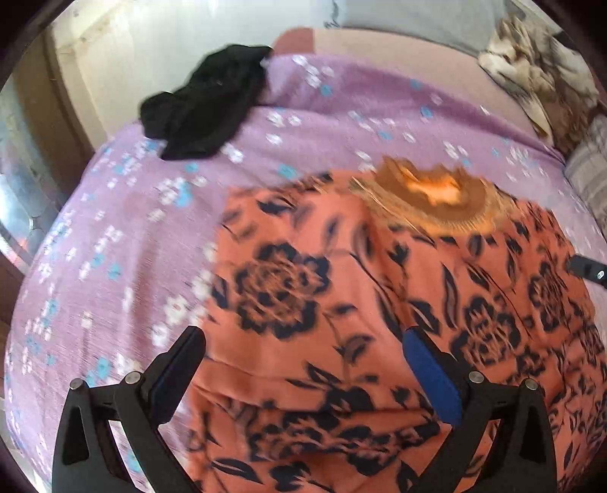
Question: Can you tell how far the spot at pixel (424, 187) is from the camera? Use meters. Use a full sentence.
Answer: Relative to the camera, the spot at pixel (424, 187) sits at a depth of 0.232 m.

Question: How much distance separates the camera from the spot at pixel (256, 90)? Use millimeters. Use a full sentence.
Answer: Looking through the camera, the spot at pixel (256, 90) is about 361 mm away.

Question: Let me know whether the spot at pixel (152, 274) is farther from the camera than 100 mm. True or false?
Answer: True.

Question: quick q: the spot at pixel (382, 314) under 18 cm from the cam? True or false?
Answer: True.

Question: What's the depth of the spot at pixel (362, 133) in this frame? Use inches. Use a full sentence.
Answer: Looking through the camera, the spot at pixel (362, 133) is about 12.3 in away.

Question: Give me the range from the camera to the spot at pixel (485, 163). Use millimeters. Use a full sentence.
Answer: The spot at pixel (485, 163) is at a depth of 284 mm.

